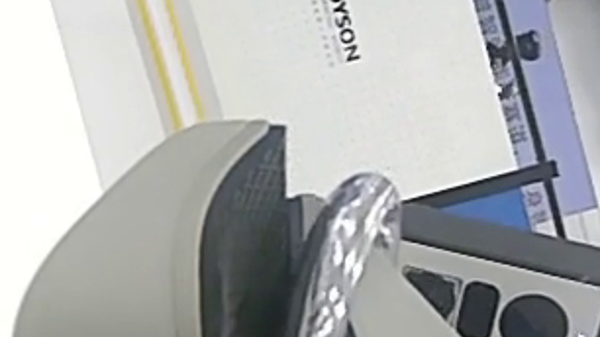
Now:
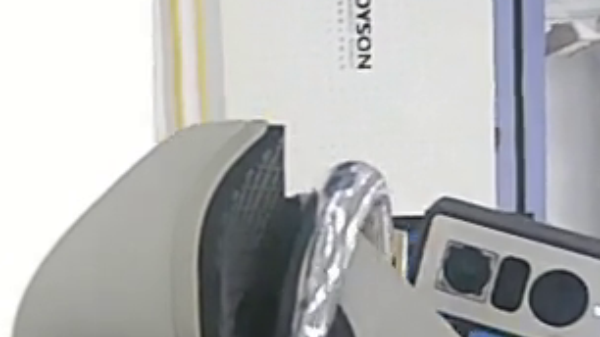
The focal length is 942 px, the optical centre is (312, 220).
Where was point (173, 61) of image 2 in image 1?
[164, 90]
